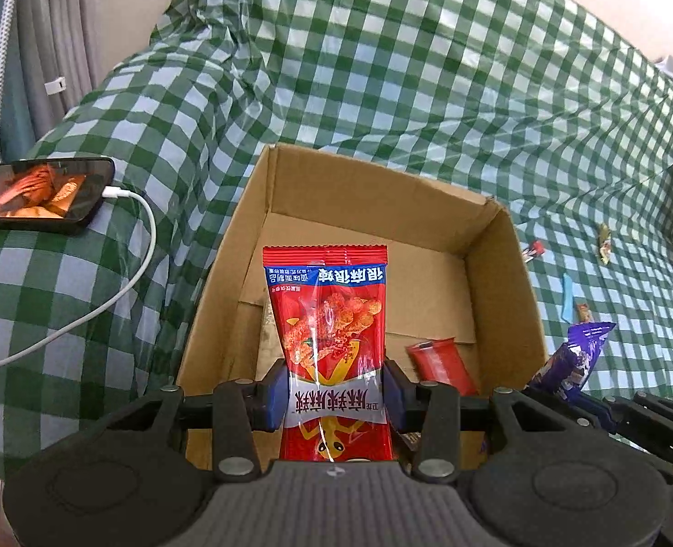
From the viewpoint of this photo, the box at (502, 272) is 346 mm away.
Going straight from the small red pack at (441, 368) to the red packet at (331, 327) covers 217 mm.
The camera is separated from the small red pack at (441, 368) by 326 mm.
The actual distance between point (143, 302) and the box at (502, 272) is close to 371 mm.
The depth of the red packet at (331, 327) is 153 mm.
